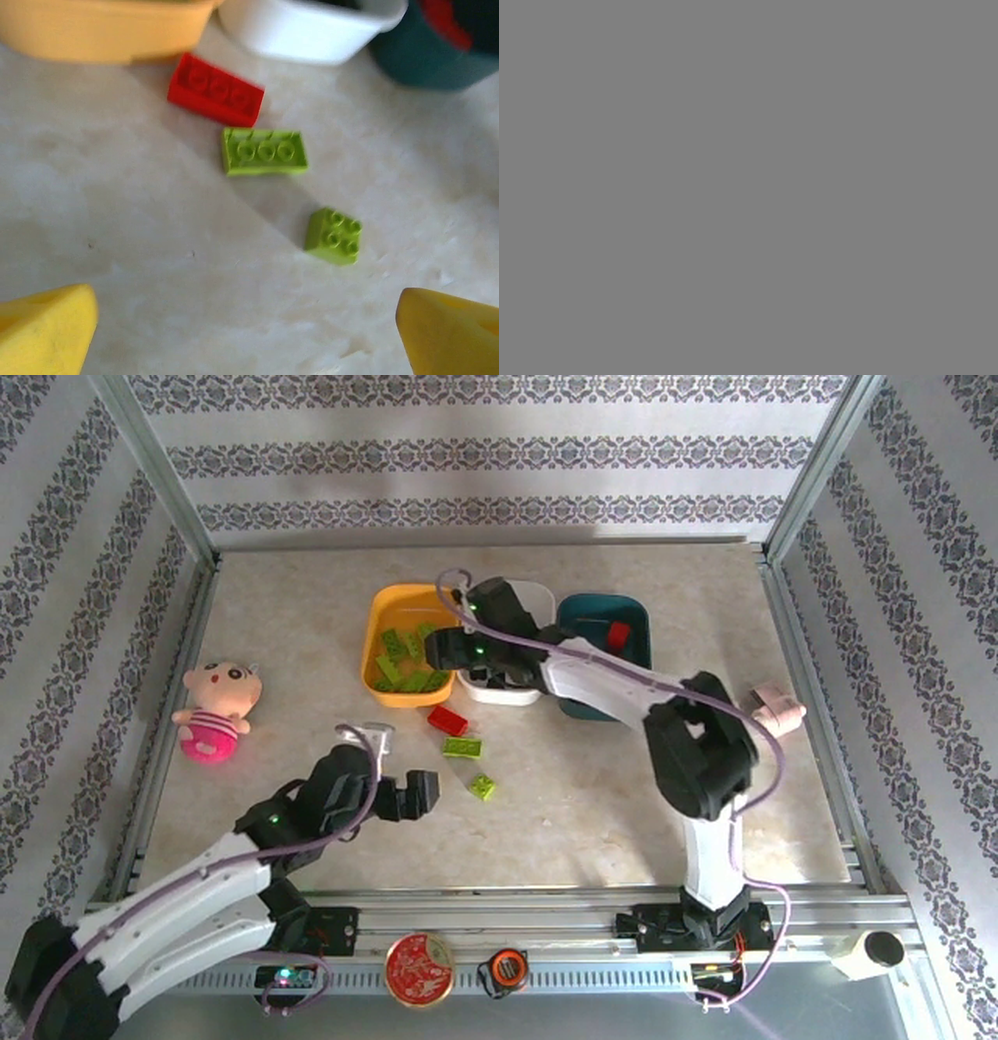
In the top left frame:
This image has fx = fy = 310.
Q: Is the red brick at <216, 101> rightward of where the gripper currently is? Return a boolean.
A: False
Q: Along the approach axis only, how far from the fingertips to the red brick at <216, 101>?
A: 152 mm from the fingertips.
